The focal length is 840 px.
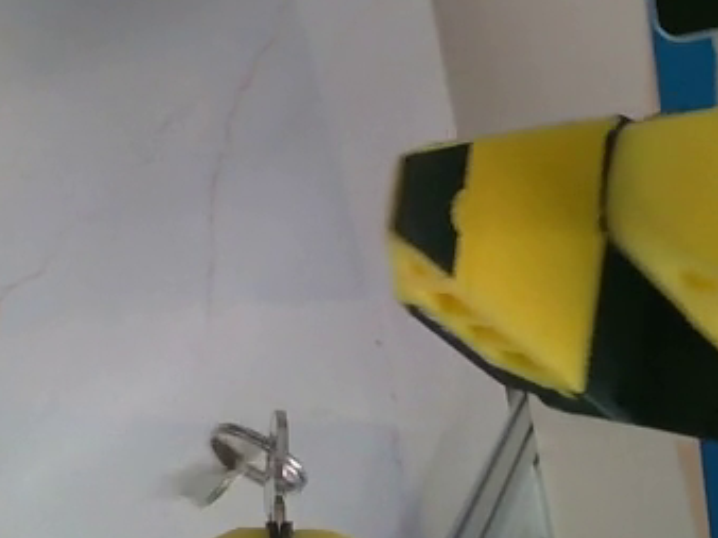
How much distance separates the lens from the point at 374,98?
0.471 m

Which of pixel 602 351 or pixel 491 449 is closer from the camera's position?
pixel 602 351

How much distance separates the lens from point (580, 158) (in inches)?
6.59

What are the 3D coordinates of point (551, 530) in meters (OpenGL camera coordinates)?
(0.165, -0.226, -0.744)

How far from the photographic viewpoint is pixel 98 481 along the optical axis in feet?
0.861

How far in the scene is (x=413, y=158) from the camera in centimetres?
14.3

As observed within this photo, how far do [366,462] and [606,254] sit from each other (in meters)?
0.284

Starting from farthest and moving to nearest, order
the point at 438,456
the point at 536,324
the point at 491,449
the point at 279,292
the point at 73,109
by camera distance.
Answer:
the point at 491,449 → the point at 438,456 → the point at 279,292 → the point at 73,109 → the point at 536,324

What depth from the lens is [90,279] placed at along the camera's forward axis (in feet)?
0.868

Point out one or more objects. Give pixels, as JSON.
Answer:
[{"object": "key", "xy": [270, 468]}]

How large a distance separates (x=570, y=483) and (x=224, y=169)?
1.647 ft

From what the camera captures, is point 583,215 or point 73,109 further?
point 73,109

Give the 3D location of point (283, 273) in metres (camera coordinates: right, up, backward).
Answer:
(-0.034, -0.002, -0.372)

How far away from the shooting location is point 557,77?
59.5cm

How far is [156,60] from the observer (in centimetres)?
30.1

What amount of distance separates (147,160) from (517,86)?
0.374 metres

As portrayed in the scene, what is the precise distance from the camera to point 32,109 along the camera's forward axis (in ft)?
0.808

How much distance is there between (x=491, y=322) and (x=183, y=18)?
8.47 inches
